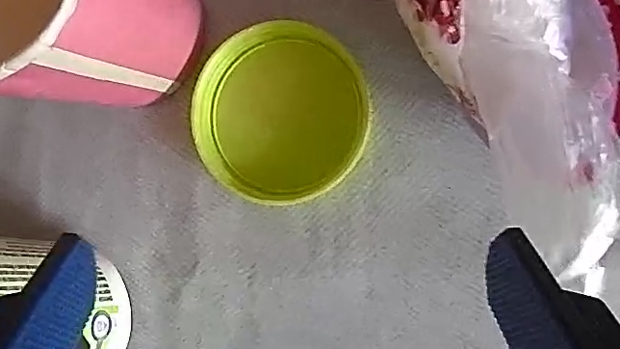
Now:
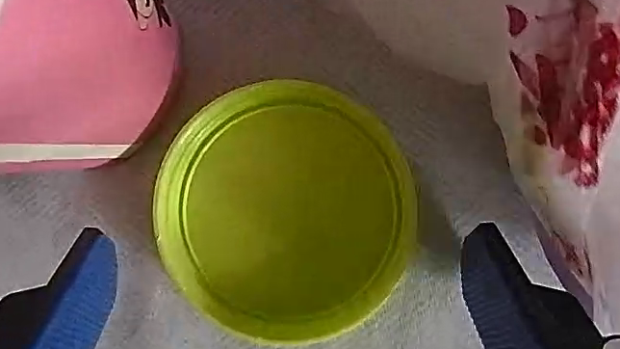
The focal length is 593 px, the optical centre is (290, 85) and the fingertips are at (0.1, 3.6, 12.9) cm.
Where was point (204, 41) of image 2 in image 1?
[217, 3]
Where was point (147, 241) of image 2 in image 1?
[187, 146]
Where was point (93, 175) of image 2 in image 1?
[147, 107]
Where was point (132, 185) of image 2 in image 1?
[174, 110]
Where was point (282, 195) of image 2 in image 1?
[278, 101]
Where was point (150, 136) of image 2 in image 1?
[185, 75]
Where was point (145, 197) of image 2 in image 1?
[183, 117]
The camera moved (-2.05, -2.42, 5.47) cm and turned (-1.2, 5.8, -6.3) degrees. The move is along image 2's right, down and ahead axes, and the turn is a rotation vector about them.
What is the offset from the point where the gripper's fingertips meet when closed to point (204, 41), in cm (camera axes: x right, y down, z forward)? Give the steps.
Match in image 1: (217, 3)
Lens distortion: small
Corrected for the turn = (217, 3) rotated by (1.2, -5.8, 6.3) degrees = (165, -22)
Parallax in y = -22 - 41 = -63 px
Pixels from centre = -22 - 85 = -107 px
Depth = (focal length · move down - pixels from centre · move ahead) / parallax = (593 · (-2.42) - (-107) · 5.47) / (-63) = (-1435.06 - (-585.29)) / (-63) = -849.77 / (-63) = 13.5 cm
Right of the camera = (x - centre x) · depth / focal length = (204 - 290) · 13.5 / 593 = -2.0 cm
Down from the camera = (y - centre y) · depth / focal length = (41 - 85) · 13.5 / 593 = -1.0 cm
Offset = (right, down, depth) - fingertips = (-2.0, -1.0, 13.5) - (0.1, 3.6, 12.9) = (-2.1, -4.6, 0.6) cm
Between the fingers? no
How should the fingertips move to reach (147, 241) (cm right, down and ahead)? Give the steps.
Match in image 1: (187, 146)
Lens distortion: small
Corrected for the turn = (187, 146) rotated by (1.2, -5.8, 6.3) degrees = (119, 120)
Parallax in y = 120 - 241 = -121 px
Pixels from centre = 120 - 85 = 35 px
Depth = (focal length · move down - pixels from centre · move ahead) / parallax = (593 · (-2.42) - 35 · 5.47) / (-121) = (-1435.06 - 191.45) / (-121) = -1626.51 / (-121) = 13.4 cm
Right of the camera ≈ -3.4 cm
Down from the camera ≈ 3.7 cm
Offset = (right, down, depth) - fingertips = (-3.4, 3.7, 13.4) - (0.1, 3.6, 12.9) = (-3.5, 0.1, 0.5) cm
Between the fingers? maybe
